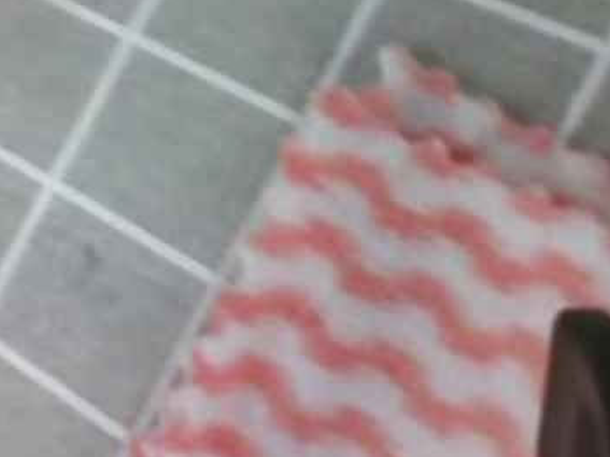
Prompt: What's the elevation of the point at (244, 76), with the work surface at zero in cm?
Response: 0.0

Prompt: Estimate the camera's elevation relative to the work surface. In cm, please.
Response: 21.2

